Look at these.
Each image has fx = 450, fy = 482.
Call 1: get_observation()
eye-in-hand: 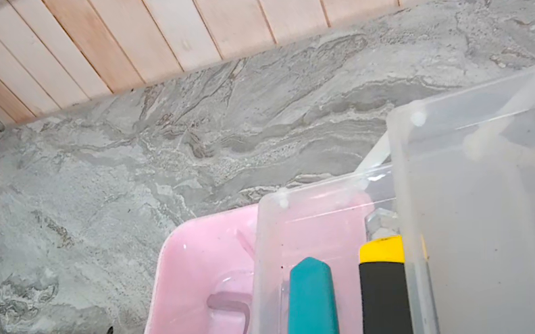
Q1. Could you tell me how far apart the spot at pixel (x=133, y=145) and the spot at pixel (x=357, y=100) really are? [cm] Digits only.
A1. 27.8

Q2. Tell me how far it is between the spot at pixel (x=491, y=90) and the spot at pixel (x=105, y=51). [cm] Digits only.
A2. 56.2

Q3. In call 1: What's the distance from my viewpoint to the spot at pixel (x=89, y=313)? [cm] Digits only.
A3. 41.8

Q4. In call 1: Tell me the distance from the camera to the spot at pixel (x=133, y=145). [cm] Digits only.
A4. 55.7

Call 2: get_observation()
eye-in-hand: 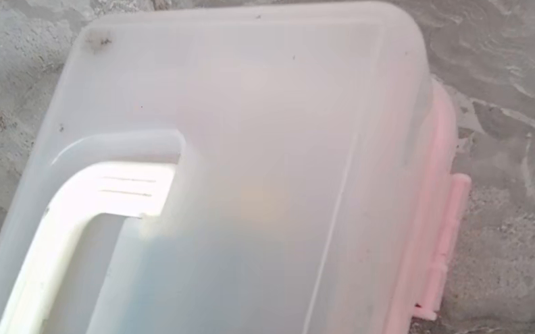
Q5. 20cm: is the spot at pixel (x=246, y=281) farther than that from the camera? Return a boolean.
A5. False

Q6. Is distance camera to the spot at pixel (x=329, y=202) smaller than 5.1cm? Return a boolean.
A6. False

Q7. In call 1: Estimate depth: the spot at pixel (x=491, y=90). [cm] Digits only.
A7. 21.3

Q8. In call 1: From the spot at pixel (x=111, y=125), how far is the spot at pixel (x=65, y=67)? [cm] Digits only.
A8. 15.2

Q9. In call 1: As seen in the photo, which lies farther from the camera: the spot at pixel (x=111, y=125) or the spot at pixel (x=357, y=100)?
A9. spot at pixel (x=111, y=125)

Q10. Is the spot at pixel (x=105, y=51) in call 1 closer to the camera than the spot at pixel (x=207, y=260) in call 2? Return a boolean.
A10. False

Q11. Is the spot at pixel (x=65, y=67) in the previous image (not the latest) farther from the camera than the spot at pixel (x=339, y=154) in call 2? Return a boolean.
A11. True

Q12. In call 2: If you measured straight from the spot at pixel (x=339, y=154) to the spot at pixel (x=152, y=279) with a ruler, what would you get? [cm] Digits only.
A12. 6.4

